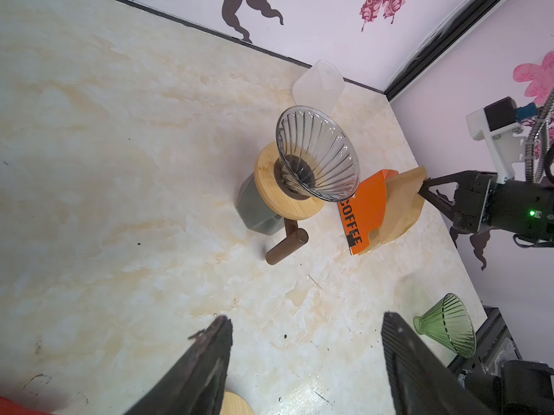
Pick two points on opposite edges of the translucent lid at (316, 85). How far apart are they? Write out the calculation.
Real size ≈ 9.1 cm
Edges: (301, 77), (339, 98)
Size in the image = √((339 - 301)² + (98 - 77)²) = 43 px
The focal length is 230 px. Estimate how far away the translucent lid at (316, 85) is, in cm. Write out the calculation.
Distance from the camera = focal length · real size / size in the image = 230 · 9.1 / 43 = 48.7 cm
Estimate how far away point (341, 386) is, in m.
0.33
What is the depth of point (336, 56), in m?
0.68
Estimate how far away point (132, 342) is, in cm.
23.1
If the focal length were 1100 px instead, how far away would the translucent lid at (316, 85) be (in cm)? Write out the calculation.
Distance from the camera = focal length · real size / size in the image = 1100 · 9.1 / 43 = 232.8 cm
